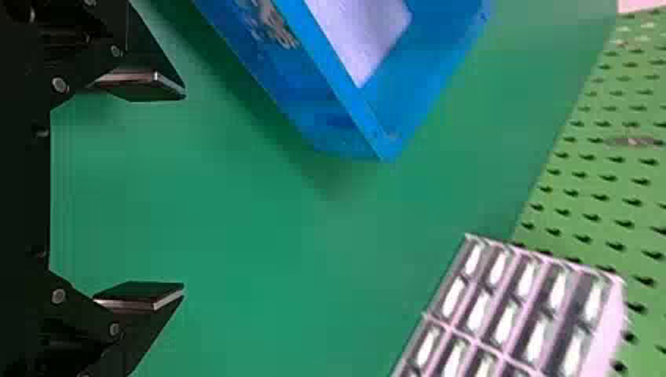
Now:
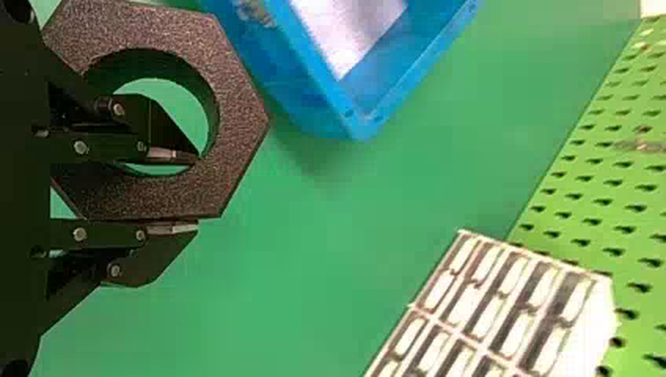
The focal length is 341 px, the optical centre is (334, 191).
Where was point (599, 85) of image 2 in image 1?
[584, 82]
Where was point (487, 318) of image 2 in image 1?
[505, 323]
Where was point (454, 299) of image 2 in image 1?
[470, 305]
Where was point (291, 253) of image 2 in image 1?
[309, 276]
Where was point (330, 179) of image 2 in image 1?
[344, 196]
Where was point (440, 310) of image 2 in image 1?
[456, 318]
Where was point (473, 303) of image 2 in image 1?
[489, 309]
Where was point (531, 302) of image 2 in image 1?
[549, 304]
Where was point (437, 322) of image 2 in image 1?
[454, 331]
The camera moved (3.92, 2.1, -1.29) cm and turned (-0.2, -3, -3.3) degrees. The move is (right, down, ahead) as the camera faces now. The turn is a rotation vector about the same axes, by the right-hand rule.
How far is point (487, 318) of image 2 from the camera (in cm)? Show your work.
In image 1: (505, 323)
Lens distortion: small
Corrected for the turn = (505, 323) rotated by (0.2, 3, 3.3) degrees = (520, 336)
Parallax in x = 520 − 487 = 33 px
Pixels from centre = 520 − 334 = 186 px
Depth = (focal length × move right − pixels from centre × move ahead) / parallax = (341 × 3.92 − 186 × (-1.29)) / 33 = (1336.72 − (-239.94)) / 33 = 1576.66 / 33 = 47.8 cm
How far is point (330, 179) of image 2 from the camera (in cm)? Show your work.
In image 1: (344, 196)
Lens distortion: small
Corrected for the turn = (344, 196) rotated by (0.2, 3, 3.3) degrees = (362, 196)
Parallax in x = 362 − 330 = 32 px
Pixels from centre = 362 − 334 = 28 px
Depth = (focal length × move right − pixels from centre × move ahead) / parallax = (341 × 3.92 − 28 × (-1.29)) / 32 = (1336.72 − (-36.12)) / 32 = 1372.84 / 32 = 42.9 cm
